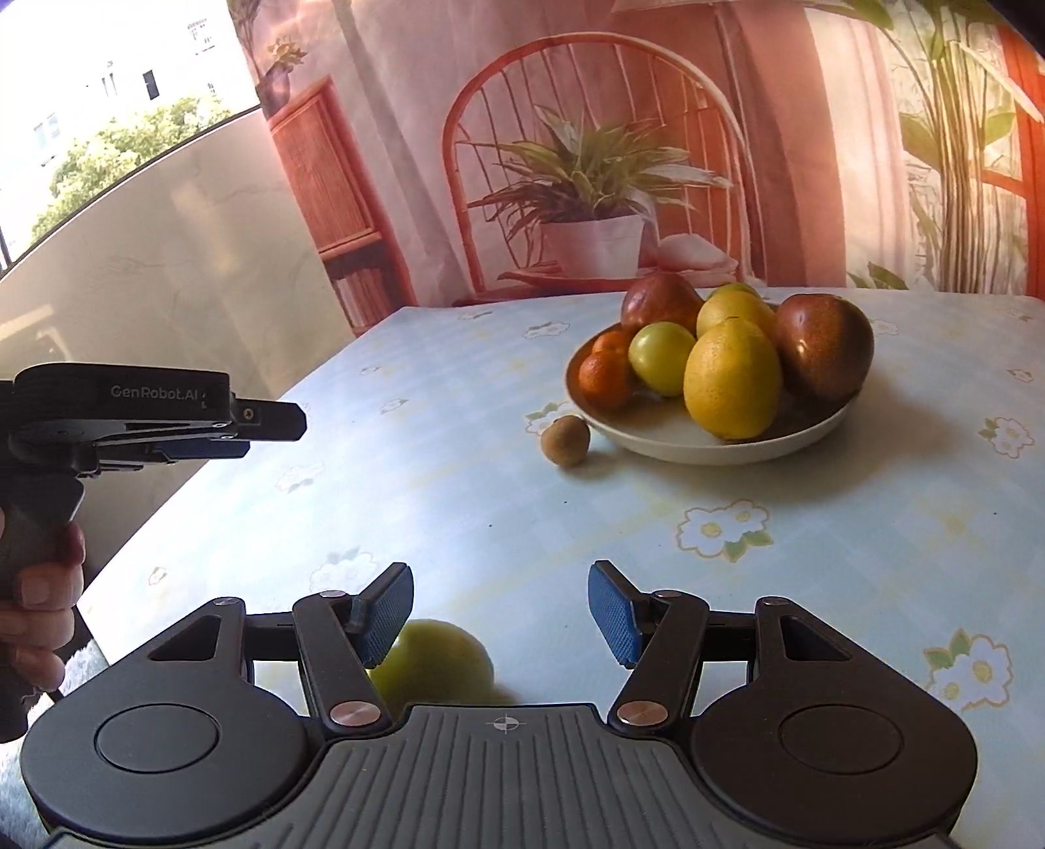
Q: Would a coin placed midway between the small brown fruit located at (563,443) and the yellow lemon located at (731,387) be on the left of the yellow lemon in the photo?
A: yes
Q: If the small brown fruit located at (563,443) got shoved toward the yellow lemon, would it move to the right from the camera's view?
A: yes
